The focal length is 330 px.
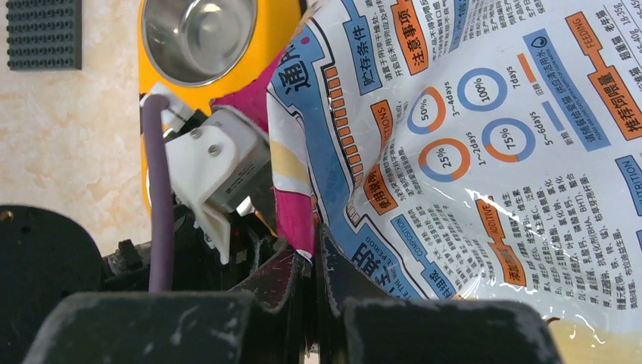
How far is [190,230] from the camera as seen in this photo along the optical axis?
0.190 meters

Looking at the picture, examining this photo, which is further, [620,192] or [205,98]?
[205,98]

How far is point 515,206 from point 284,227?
0.148m

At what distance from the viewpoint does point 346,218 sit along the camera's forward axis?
0.558 feet

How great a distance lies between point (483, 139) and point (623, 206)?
0.083 metres

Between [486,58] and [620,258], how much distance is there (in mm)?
134

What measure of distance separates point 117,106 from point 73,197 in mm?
149

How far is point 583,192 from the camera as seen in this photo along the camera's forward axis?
0.186 meters

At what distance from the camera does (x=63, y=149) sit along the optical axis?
457mm

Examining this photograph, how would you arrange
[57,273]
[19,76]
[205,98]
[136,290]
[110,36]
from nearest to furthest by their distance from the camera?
[57,273]
[136,290]
[205,98]
[110,36]
[19,76]

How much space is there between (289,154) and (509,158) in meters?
0.147

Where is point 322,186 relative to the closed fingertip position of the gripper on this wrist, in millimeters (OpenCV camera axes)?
(5, -19, 0)

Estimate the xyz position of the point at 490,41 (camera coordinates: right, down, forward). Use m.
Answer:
(0.105, -0.088, 0.200)

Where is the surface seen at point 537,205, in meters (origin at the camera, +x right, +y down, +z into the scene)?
(0.125, 0.012, 0.187)

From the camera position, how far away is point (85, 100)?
440mm

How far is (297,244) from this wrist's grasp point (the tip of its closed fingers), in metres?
0.039

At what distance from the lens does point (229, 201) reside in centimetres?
16.9

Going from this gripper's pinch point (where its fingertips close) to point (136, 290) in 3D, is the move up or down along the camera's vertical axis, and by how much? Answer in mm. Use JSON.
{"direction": "down", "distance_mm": 36}

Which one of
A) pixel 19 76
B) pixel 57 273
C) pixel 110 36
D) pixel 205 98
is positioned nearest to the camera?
pixel 57 273

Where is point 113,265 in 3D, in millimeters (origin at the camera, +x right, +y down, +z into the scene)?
(-112, 43, 174)

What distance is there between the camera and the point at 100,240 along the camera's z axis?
44.7cm

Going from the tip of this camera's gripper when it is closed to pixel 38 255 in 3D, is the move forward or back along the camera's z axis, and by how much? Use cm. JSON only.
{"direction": "back", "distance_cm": 4.2}

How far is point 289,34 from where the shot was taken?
1.084ft

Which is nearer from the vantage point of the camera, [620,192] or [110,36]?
[620,192]

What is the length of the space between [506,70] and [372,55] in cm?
9.9

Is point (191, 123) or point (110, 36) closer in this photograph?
point (191, 123)

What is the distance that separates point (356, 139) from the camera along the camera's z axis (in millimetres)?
161
